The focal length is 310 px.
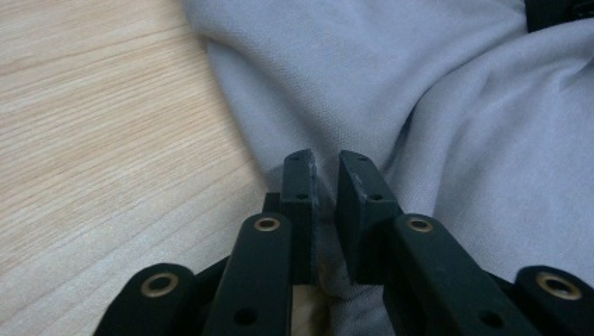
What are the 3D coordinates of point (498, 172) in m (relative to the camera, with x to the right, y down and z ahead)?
(0.070, 0.002, 0.105)

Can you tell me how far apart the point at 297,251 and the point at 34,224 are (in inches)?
3.66

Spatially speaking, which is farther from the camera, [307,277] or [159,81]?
[159,81]

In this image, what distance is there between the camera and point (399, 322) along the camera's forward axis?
65 millimetres

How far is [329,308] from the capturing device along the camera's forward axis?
85 mm

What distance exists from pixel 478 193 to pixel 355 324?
59 mm

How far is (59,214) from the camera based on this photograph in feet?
0.343

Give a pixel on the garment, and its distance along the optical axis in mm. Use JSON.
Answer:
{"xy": [420, 84], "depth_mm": 130}

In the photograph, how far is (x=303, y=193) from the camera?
78 mm

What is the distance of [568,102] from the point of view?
13.3 cm

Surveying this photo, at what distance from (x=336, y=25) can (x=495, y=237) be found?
0.113 meters

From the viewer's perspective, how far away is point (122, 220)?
0.346 feet

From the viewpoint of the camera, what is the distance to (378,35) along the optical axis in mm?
150

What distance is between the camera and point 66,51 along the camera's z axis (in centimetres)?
14.2

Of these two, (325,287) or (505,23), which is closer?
(325,287)

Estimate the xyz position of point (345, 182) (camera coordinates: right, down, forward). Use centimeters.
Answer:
(1.4, 0.4, 8.7)

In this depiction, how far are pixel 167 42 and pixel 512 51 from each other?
164 millimetres
